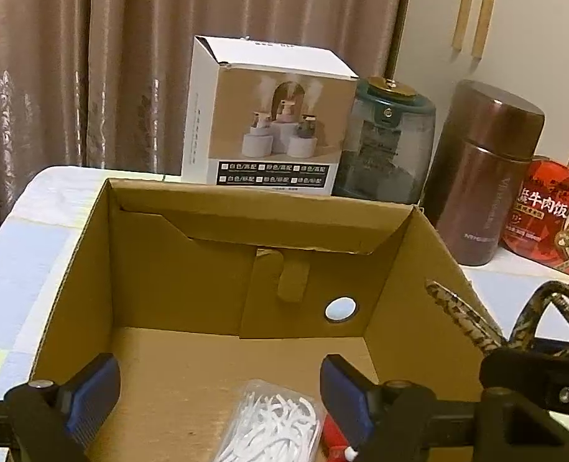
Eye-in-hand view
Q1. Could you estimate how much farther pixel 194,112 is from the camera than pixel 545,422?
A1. 35.6cm.

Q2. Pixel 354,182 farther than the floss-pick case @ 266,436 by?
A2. 21.6cm.

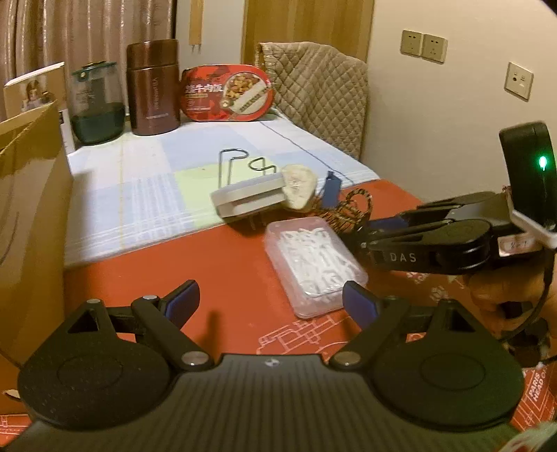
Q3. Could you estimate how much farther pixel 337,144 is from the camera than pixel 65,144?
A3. 45.0cm.

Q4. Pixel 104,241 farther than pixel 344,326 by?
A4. 4.7cm.

